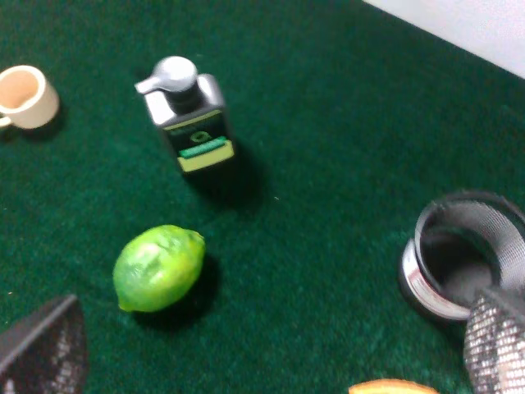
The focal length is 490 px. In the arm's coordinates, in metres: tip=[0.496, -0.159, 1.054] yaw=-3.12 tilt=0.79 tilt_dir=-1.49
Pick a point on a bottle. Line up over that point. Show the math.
Bottle: at (184, 100)
Going straight down, the gripper lands at: (292, 383)
Gap right in the picture ≈ -0.078 m
Gap up in the picture ≈ 0.208 m
Picture right, in the arm's axes = (cos(yaw), sin(yaw)) = (cos(-3.12), sin(-3.12)) = (-1.000, -0.022)
Picture up, in the arm's axes = (-sin(yaw), cos(yaw)) = (0.022, -1.000)
Move = gap right · picture right + gap up · picture up = -0.078 · (-1.000, -0.022) + 0.208 · (0.022, -1.000) = (0.083, -0.206) m
Goal = tip + move = (0.496, -0.159) + (0.083, -0.206) = (0.579, -0.365) m
Length of the move = √(0.083² + (-0.206)²) = 0.222 m
Already lined up (within 0.02 m)? 0.222 ≥ 0.02, so no
